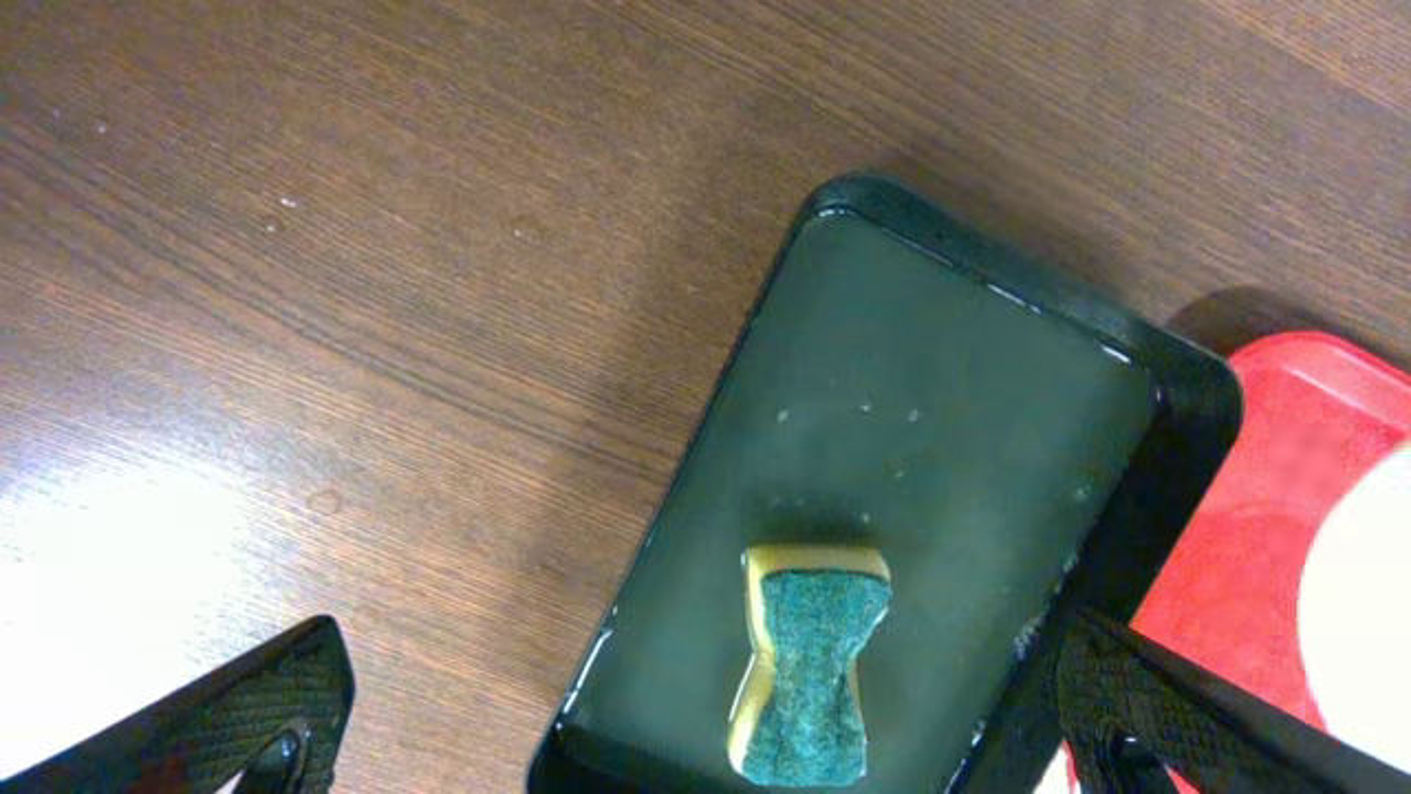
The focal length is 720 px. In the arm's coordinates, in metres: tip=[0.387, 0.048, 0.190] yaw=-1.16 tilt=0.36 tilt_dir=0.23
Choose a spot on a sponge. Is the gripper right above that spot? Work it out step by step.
Sponge: pixel (816, 585)
Where the gripper would land: (672, 429)
Error right in the image ≈ 0.054 m
Error up in the image ≈ -0.055 m
Image right, in the arm's axes = (cos(yaw), sin(yaw)) = (cos(-1.16), sin(-1.16)) = (0.399, -0.917)
Image up, in the arm's axes = (-sin(yaw), cos(yaw)) = (0.917, 0.399)
Move = error right × image right + error up × image up = 0.054 × (0.399, -0.917) + (-0.055) × (0.917, 0.399) = (-0.029, -0.071) m
New position = tip + move = (0.387, 0.048) + (-0.029, -0.071) = (0.358, -0.023) m
Length of the move = √((-0.029)² + (-0.071)²) = 0.077 m
Lined up (within 0.02 m)? 0.077 ≥ 0.02, so no
